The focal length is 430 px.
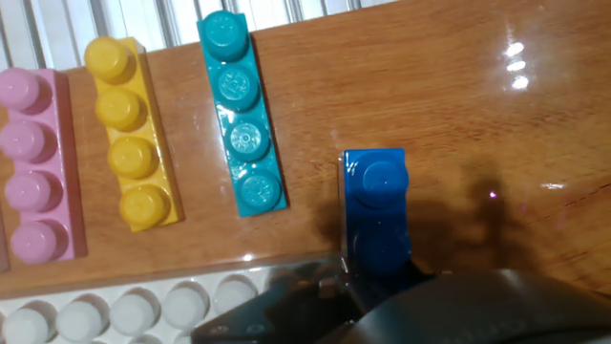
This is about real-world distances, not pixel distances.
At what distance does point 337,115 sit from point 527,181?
15.4 centimetres

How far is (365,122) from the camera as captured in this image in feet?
1.050

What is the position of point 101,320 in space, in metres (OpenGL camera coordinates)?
(-0.132, -0.092, -0.273)

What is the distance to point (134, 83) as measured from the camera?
0.287 meters

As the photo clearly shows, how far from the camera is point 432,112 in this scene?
0.325m

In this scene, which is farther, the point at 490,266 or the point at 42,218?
the point at 490,266

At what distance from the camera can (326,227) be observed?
0.319 m

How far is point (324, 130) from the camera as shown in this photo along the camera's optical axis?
1.042ft

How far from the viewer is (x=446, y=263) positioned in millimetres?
327

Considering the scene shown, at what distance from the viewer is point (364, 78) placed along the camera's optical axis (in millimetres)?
320

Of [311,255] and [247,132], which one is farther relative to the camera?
[311,255]

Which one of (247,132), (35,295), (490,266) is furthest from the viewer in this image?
(490,266)

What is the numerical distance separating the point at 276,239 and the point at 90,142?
0.484ft

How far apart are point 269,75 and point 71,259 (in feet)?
0.625

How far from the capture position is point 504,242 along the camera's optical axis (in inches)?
12.99

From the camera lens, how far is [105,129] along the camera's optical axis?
30.5cm

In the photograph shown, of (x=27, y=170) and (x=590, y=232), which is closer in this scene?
(x=27, y=170)

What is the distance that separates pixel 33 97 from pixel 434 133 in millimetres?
271

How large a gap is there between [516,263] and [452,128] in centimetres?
11.4

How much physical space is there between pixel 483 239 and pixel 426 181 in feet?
0.206

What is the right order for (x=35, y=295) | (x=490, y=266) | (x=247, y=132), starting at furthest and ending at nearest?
(x=490, y=266) > (x=35, y=295) > (x=247, y=132)

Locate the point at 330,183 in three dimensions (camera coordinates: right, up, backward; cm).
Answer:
(1.4, -0.7, -31.8)

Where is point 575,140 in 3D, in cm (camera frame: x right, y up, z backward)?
(20.3, 2.6, -33.4)
